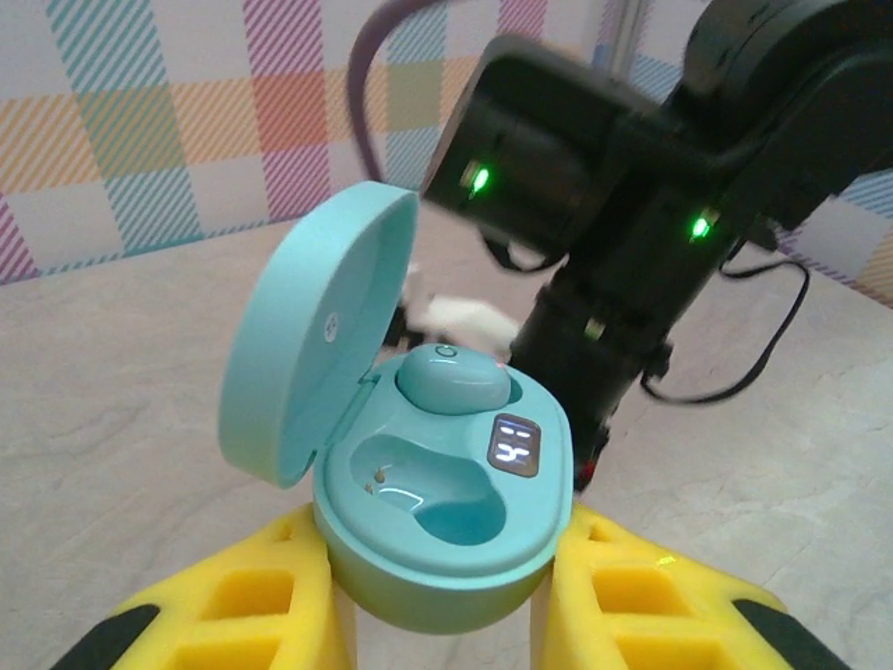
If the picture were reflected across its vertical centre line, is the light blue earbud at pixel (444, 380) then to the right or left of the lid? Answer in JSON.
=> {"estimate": "left"}
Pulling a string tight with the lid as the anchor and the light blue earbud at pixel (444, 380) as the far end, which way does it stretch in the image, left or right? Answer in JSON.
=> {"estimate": "right"}
